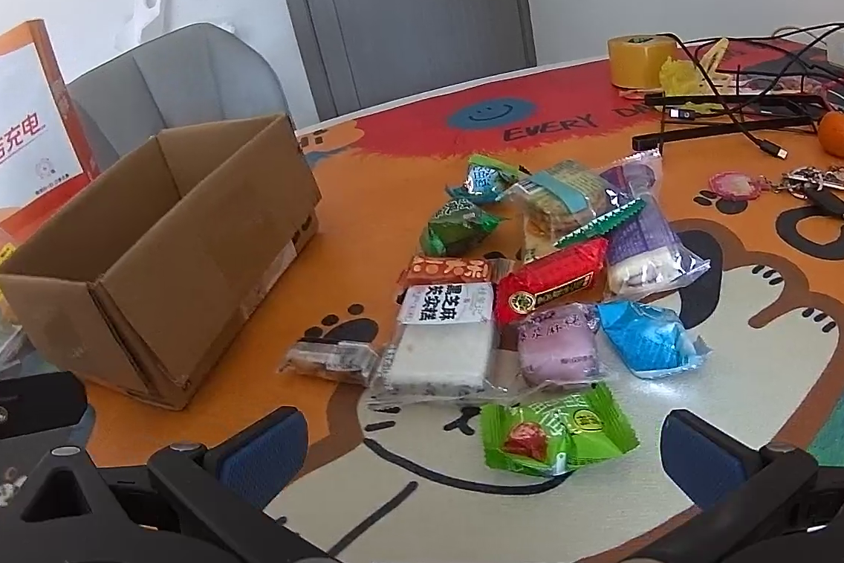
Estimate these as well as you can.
The direct distance between the blue packet at (x=648, y=339) and the red packet at (x=551, y=283) works out to 2.4 inches.
The direct distance between the round table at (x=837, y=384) and the white cake at (x=440, y=343) works out to 8.0 inches.
The direct distance between the green packet at (x=559, y=428) and the small bar at (x=332, y=361) works out to 5.0 inches.
The direct distance between the purple bun at (x=555, y=346) and the tape roll at (x=640, y=60) works out to 16.8 inches.
The estimated width of the blue packet at (x=648, y=339) is 1.3 inches.
